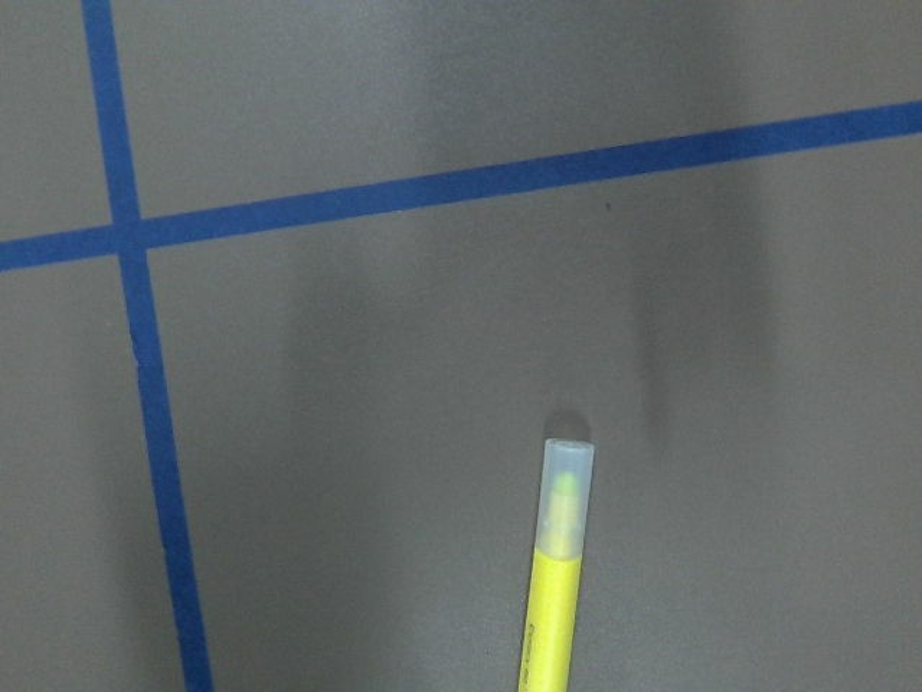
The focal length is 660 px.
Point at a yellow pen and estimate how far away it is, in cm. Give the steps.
Pixel: (568, 457)
Edge pixels: (533, 564), (580, 569)
Span in the image = sqrt((580 - 533)^2 + (569 - 564)^2) = 47 px
Physical span: about 1.5 cm
Distance from the camera = focal length * physical span / span in the image = 660 * 1.5 / 47 = 21.1 cm
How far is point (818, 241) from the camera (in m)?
0.211
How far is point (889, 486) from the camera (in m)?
0.215
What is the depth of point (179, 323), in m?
0.227
